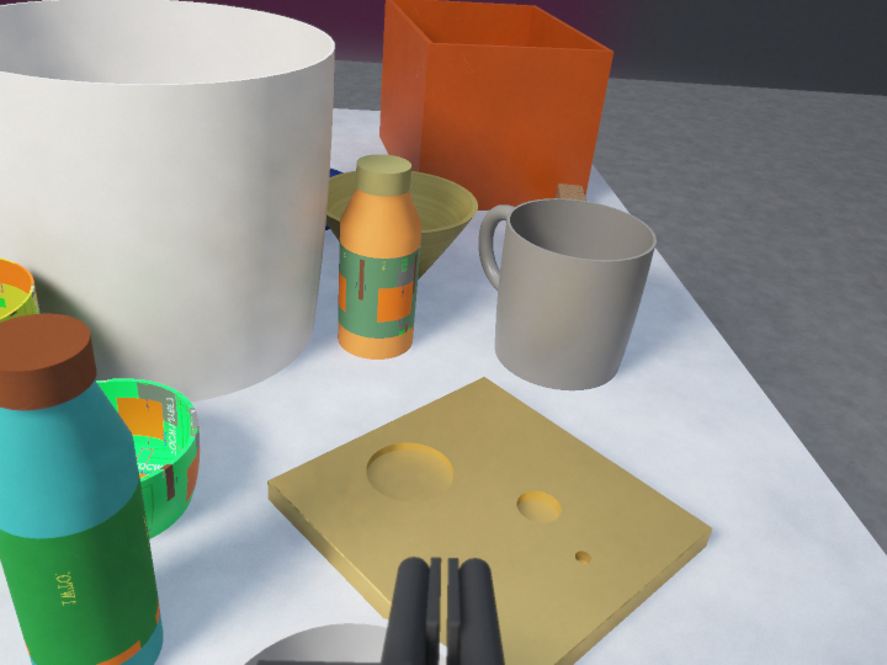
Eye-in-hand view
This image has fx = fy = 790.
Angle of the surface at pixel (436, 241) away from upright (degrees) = 31
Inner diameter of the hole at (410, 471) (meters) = 0.041
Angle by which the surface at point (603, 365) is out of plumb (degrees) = 5
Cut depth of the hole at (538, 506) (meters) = 0.005
